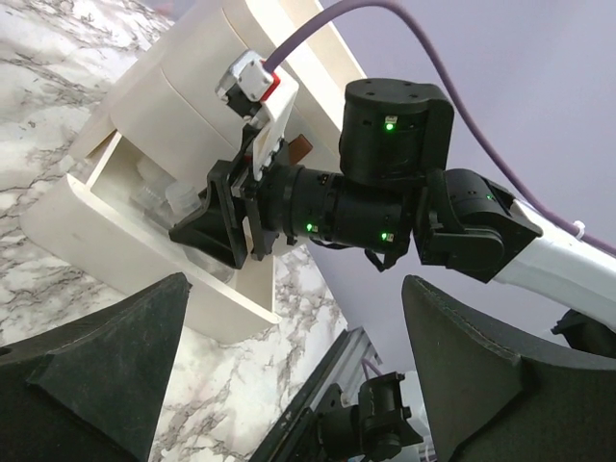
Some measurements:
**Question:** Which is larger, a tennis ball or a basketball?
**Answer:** A basketball is larger than a tennis ball.

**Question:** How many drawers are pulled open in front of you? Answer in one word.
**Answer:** One

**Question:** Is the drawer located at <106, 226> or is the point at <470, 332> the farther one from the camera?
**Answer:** drawer located at <106, 226>

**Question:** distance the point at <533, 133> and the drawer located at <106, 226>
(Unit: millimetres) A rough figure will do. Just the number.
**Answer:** 624

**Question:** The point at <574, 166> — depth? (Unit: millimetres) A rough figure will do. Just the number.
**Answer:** 590

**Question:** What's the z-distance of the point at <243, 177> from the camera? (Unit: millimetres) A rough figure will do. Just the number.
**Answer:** 274

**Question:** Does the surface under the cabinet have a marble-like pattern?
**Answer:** Yes, the surface is white with grey marble-like veins.

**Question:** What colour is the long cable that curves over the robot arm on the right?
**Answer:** Purple

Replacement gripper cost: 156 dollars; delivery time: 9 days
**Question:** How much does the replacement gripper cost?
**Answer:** 156 dollars

